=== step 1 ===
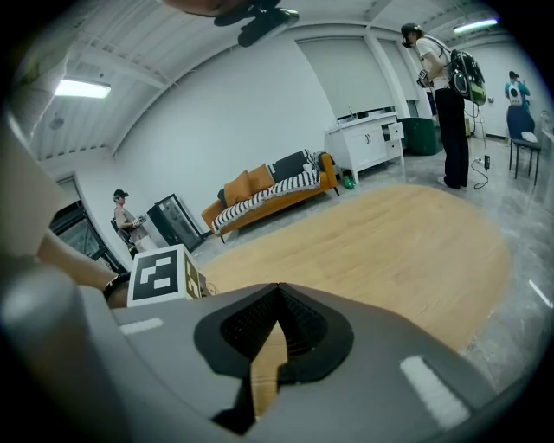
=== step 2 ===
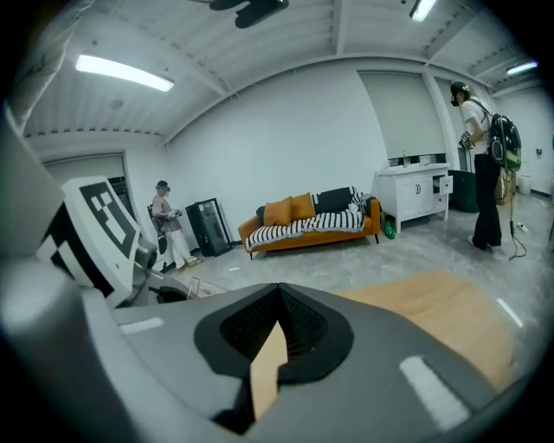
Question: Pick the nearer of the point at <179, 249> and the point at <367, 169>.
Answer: point at <367, 169>

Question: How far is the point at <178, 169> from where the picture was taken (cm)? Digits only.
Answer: 234

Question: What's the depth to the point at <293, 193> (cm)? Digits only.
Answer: 191

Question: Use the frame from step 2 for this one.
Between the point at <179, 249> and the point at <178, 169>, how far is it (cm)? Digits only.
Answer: 176

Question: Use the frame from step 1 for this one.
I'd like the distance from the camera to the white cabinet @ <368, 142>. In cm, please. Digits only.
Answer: 127

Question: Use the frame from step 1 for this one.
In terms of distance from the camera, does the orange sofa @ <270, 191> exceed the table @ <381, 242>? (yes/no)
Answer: yes

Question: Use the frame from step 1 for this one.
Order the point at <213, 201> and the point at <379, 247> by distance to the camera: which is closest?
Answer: point at <379, 247>

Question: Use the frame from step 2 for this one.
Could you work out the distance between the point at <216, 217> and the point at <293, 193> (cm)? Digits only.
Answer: 142

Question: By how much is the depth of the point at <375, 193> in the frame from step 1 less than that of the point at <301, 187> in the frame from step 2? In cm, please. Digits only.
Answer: 145

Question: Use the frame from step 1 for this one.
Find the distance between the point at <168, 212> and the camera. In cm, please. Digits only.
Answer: 176

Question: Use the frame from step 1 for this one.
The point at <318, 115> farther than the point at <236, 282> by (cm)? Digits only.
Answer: 116

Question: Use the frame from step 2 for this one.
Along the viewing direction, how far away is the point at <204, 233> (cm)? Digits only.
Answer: 209

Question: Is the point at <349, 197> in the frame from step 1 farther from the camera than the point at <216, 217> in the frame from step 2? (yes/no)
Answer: no

